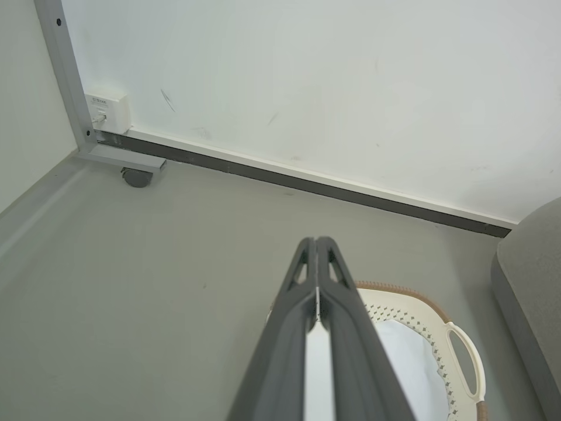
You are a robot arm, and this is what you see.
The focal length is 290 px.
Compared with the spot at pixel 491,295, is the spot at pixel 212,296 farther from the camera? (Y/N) N
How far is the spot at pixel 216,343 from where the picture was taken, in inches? 19.9
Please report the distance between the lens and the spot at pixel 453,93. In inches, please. 24.5
